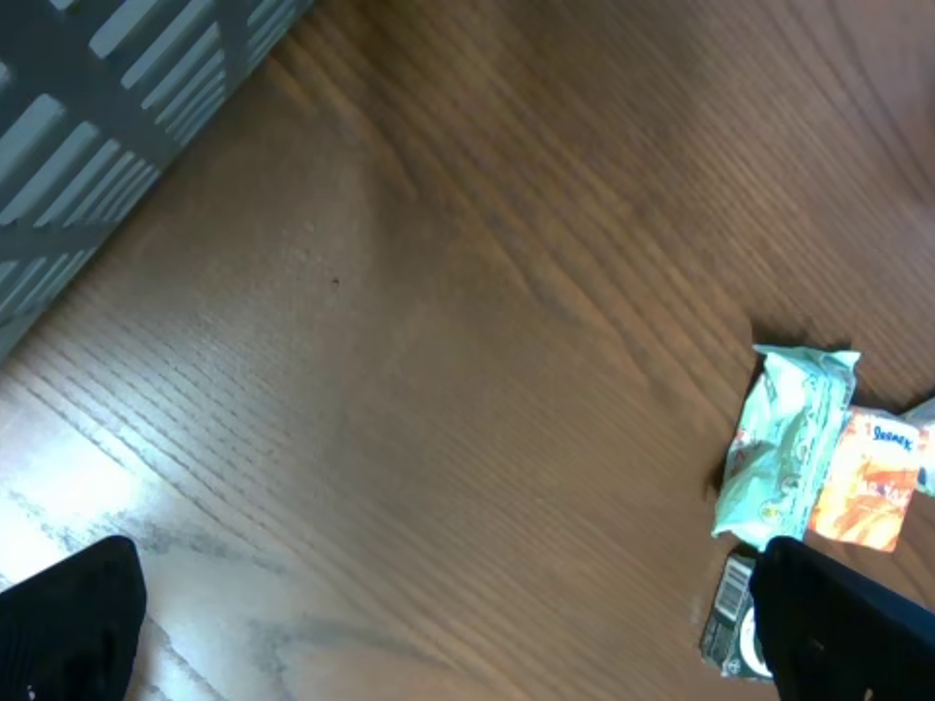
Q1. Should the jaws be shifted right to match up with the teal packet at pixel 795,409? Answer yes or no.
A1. Yes.

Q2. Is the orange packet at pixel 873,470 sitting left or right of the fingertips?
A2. Right.

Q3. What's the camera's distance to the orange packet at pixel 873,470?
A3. ~34.9 cm.

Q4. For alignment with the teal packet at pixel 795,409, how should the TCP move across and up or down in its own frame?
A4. 18.6 cm right and 10.1 cm down.

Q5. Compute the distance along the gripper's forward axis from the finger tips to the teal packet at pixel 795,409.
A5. ~21.3 cm.

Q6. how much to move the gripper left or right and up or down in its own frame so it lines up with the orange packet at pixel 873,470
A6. 24.0 cm right and 14.0 cm down.

